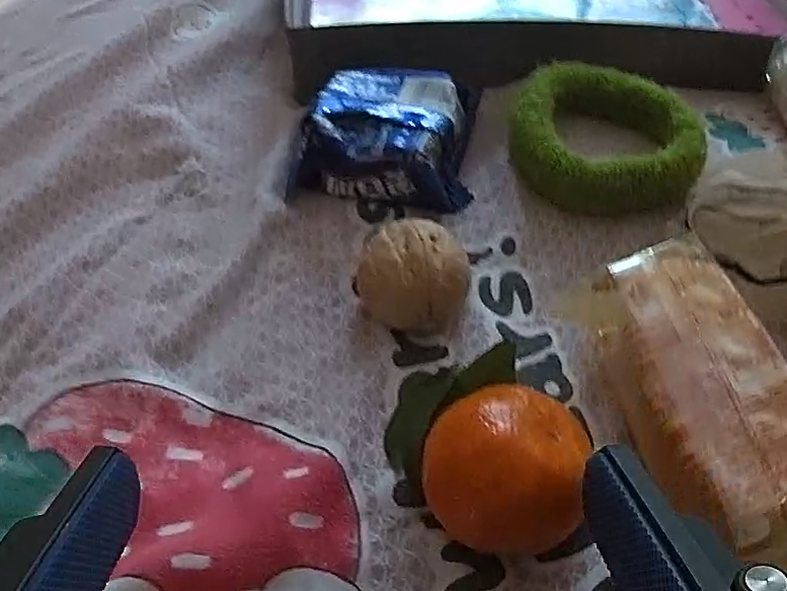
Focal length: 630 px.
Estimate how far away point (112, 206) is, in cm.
21.1
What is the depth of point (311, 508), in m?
0.142
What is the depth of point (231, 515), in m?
0.141
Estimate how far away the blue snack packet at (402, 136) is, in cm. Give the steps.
Actual size ≈ 5.8 cm
Edge pixels: (302, 122), (466, 145)
Apparent size = √((466 - 302)² + (145 - 122)²) = 166 px
Distance = focal length × actual size / apparent size = 630 × 5.8 / 166 = 22.0 cm
